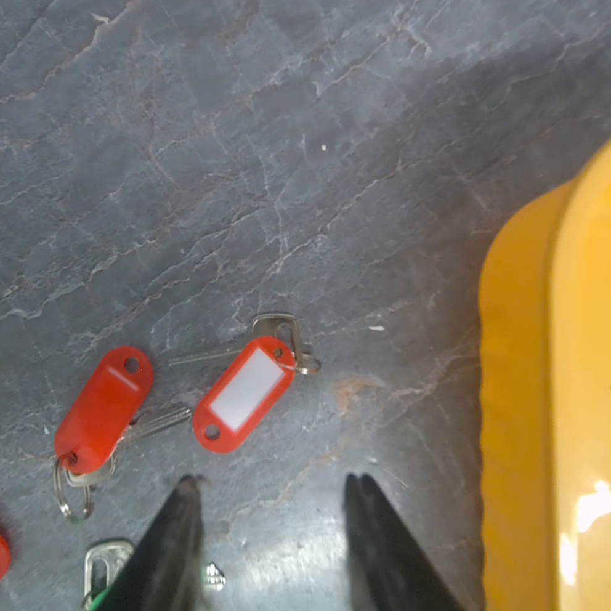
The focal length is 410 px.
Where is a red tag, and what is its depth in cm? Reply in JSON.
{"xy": [118, 387], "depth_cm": 16.2}
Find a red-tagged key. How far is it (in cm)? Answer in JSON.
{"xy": [258, 379], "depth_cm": 16.0}
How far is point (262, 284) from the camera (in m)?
0.168
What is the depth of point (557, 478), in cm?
9.8
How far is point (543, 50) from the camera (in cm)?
17.3
